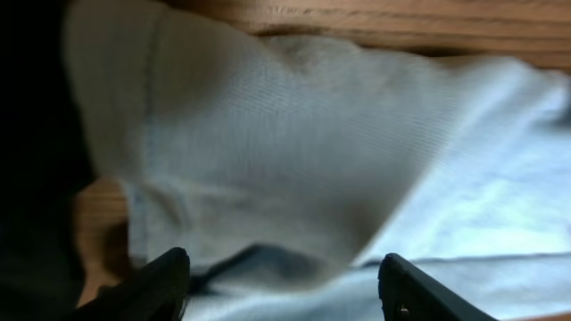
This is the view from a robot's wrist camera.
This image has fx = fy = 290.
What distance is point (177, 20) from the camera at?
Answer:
2.9 inches
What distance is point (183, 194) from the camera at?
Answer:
3.9 inches
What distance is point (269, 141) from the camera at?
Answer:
3.7 inches
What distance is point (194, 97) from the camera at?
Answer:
3.2 inches
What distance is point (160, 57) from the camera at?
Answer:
3.0 inches
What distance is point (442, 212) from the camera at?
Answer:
5.2 inches
